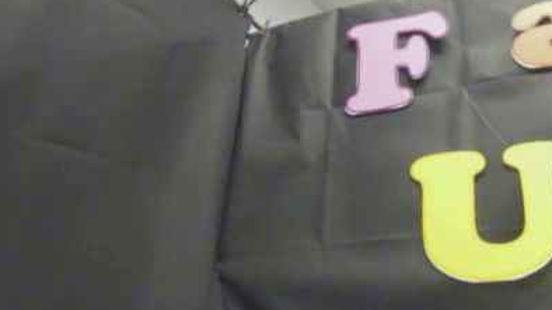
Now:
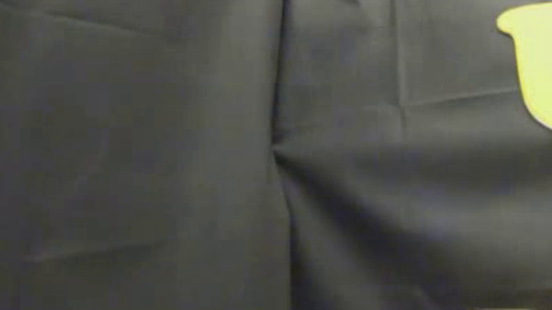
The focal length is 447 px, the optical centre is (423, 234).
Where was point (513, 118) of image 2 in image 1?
[416, 261]
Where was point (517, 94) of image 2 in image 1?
[420, 241]
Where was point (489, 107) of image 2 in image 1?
[397, 250]
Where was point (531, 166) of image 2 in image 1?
[428, 302]
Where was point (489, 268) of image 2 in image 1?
out of view
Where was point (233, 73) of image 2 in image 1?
[187, 198]
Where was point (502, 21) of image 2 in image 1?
[414, 169]
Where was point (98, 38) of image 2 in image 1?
[75, 166]
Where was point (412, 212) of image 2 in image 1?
out of view
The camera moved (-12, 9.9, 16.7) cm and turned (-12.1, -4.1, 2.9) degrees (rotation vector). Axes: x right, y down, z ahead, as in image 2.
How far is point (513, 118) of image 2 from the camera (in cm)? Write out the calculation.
In image 1: (416, 261)
Lens distortion: too large to triangulate
Depth by eye ≈ 79.8 cm
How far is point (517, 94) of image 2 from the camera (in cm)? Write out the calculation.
In image 1: (420, 241)
Lens distortion: too large to triangulate
Depth by eye ≈ 79.7 cm
